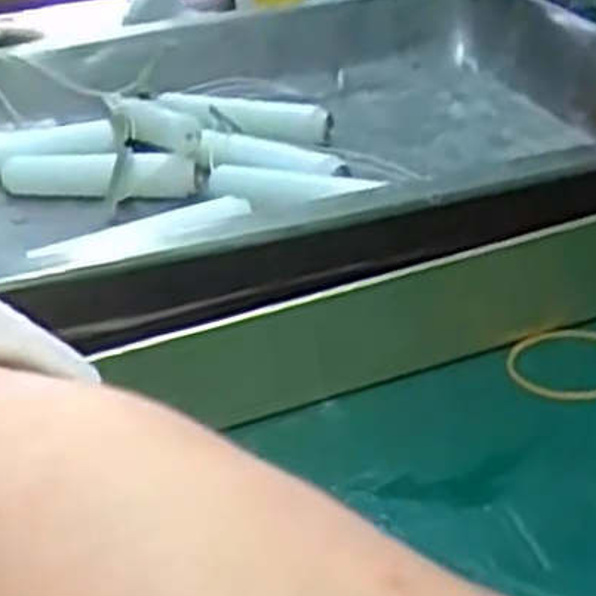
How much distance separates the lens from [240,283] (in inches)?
14.03

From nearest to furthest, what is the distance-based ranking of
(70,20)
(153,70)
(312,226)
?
(312,226) < (153,70) < (70,20)

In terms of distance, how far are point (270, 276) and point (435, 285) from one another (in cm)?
5.6

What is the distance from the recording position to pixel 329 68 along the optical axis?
1.919 feet

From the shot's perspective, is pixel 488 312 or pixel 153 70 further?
pixel 153 70

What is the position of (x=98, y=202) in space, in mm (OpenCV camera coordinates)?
(-91, -44, 484)

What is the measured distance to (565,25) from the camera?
0.532 metres

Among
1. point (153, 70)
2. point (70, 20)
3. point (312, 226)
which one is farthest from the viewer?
point (70, 20)

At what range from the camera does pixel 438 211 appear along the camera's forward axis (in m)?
0.356

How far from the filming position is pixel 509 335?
1.238ft

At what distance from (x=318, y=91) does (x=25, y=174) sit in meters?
0.164

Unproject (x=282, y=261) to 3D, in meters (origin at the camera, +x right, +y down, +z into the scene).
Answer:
(-0.005, -0.012, 0.356)

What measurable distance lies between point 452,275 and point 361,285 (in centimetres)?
3.3

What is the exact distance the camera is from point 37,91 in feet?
1.799

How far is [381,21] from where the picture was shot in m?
0.600

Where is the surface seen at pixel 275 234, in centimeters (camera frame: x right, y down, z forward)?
(-0.7, -2.0, 34.4)

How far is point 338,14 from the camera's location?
0.611m

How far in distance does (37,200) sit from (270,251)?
7.35 inches

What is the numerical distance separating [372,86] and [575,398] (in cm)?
27.9

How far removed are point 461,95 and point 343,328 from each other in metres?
0.258

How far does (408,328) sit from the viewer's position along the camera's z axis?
36.7 cm

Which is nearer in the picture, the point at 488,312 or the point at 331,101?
the point at 488,312
